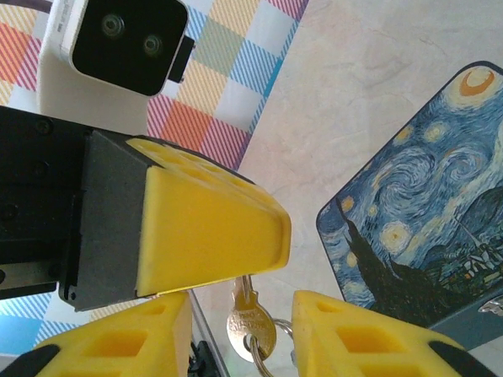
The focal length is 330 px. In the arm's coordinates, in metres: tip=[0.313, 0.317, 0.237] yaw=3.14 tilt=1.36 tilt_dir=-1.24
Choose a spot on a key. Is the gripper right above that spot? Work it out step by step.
Key: pixel (243, 324)
Spot straight below the gripper: (240, 308)
Error right in the image ≈ -0.006 m
Error up in the image ≈ -0.002 m
Image right, in the arm's axes = (cos(yaw), sin(yaw)) = (cos(3.14), sin(3.14)) = (-1.000, 0.002)
Image up, in the arm's axes = (-sin(yaw), cos(yaw)) = (-0.002, -1.000)
Move = error right * image right + error up * image up = -0.006 * (-1.000, 0.002) + (-0.002) * (-0.002, -1.000) = (0.006, 0.002) m
New position = tip + move = (0.313, 0.317) + (0.006, 0.002) = (0.319, 0.319) m
Length of the move = sqrt(0.006^2 + 0.002^2) = 0.006 m
Lined up (within 0.02 m)? 0.006 < 0.02, so yes
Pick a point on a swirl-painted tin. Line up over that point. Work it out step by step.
Swirl-painted tin: pixel (425, 216)
Spot straight below the gripper: (240, 308)
Error right in the image ≈ -0.003 m
Error up in the image ≈ 0.089 m
Image right, in the arm's axes = (cos(yaw), sin(yaw)) = (cos(3.14), sin(3.14)) = (-1.000, 0.002)
Image up, in the arm's axes = (-sin(yaw), cos(yaw)) = (-0.002, -1.000)
Move = error right * image right + error up * image up = -0.003 * (-1.000, 0.002) + 0.089 * (-0.002, -1.000) = (0.003, -0.089) m
New position = tip + move = (0.313, 0.317) + (0.003, -0.089) = (0.316, 0.228) m
Length of the move = sqrt(0.003^2 + (-0.089)^2) = 0.089 m
Lined up to begin with (within 0.02 m)? 0.089 >= 0.02, so no
